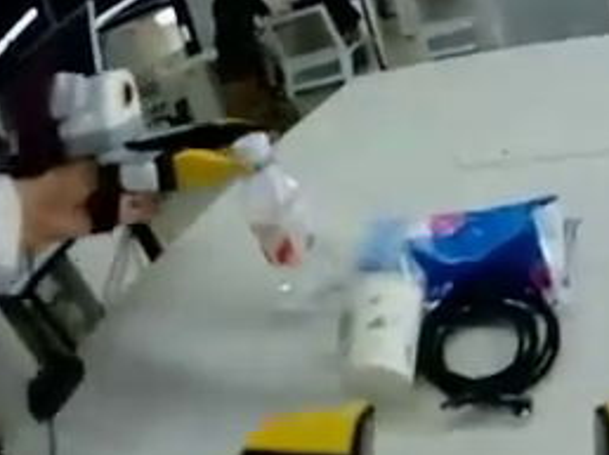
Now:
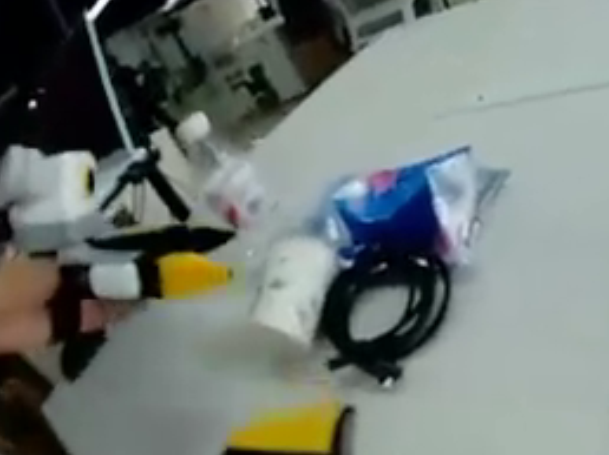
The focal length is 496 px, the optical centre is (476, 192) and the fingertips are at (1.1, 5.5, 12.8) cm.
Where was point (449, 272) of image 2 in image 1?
[552, 313]
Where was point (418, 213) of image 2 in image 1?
[518, 255]
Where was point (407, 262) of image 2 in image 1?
[499, 303]
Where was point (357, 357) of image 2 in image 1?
[473, 394]
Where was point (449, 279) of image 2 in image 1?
[554, 319]
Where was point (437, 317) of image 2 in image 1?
[549, 355]
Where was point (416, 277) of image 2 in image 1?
[516, 317]
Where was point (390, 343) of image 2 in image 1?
[509, 379]
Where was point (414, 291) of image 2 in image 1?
[522, 330]
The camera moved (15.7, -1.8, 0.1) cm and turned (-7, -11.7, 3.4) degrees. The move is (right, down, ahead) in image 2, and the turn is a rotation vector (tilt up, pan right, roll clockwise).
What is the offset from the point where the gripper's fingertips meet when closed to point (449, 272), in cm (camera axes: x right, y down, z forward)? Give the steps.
In image 1: (552, 313)
Lens distortion: small
Without the rotation = (552, 313) rotated by (7, 11.7, -3.4) degrees = (663, 247)
Parallax in x = 663 - 449 = 214 px
Pixels from centre = 663 - 476 = 187 px
Depth = (focal length * move right - pixels from centre * move ahead) / parallax = (496 * 15.7 - 187 * 0.1) / 214 = (7787.2 - 18.7) / 214 = 7768.5 / 214 = 36.3 cm
Right of the camera = (x - centre x) * depth / focal length = (449 - 476) * 36.3 / 496 = -2.0 cm
Down from the camera = (y - centre y) * depth / focal length = (272 - 192) * 36.3 / 496 = 5.9 cm
From the fingertips = (right, down, depth) - fingertips = (-2.0, 5.9, 36.3) - (1.1, 5.5, 12.8) = (-3.1, 0.4, 23.5) cm
Is that point where the fingertips would close? no
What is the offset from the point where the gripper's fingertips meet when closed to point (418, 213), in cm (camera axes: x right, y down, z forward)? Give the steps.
In image 1: (518, 255)
Lens distortion: small
Without the rotation = (518, 255) rotated by (7, 11.7, -3.4) degrees = (625, 189)
Parallax in x = 625 - 418 = 207 px
Pixels from centre = 625 - 476 = 149 px
Depth = (focal length * move right - pixels from centre * move ahead) / parallax = (496 * 15.7 - 149 * 0.1) / 207 = (7787.2 - 14.9) / 207 = 7772.3 / 207 = 37.5 cm
Right of the camera = (x - centre x) * depth / focal length = (418 - 476) * 37.5 / 496 = -4.4 cm
Down from the camera = (y - centre y) * depth / focal length = (213 - 192) * 37.5 / 496 = 1.6 cm
From the fingertips = (right, down, depth) - fingertips = (-4.4, 1.6, 37.5) - (1.1, 5.5, 12.8) = (-5.5, -3.9, 24.7) cm
Is that point where the fingertips would close? no
